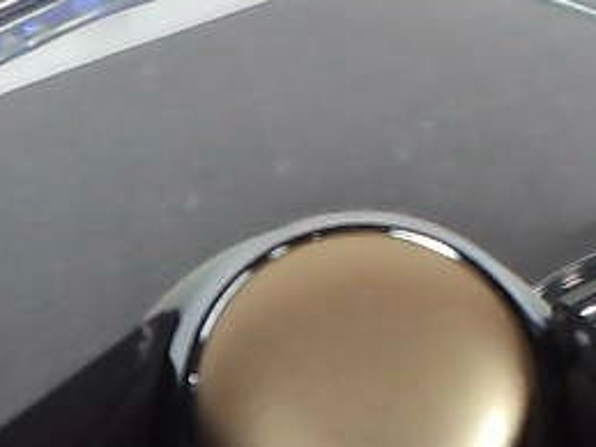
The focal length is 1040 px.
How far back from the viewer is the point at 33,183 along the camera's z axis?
0.730 m

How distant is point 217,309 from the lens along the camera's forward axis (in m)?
0.117

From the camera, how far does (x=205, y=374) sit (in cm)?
11.3

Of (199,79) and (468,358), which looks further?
(199,79)

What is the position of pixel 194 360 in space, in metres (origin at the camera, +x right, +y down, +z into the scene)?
(-0.011, 0.015, 0.117)

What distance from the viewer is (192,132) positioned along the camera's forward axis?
0.726m

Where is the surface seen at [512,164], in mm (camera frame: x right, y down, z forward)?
(118, -32, 568)

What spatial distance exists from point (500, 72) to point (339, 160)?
12.3 centimetres

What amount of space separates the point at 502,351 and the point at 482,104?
1.687ft

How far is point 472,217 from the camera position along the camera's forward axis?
0.580 meters

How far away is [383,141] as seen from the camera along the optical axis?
654 millimetres

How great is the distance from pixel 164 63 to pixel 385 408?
2.320 ft

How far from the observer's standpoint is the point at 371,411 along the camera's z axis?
10.9 centimetres

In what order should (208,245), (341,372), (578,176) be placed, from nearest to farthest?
(341,372) → (578,176) → (208,245)

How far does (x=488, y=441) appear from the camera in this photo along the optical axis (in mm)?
108

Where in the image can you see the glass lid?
(300, 173)

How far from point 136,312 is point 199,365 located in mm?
510

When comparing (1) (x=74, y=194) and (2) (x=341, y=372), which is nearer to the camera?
(2) (x=341, y=372)
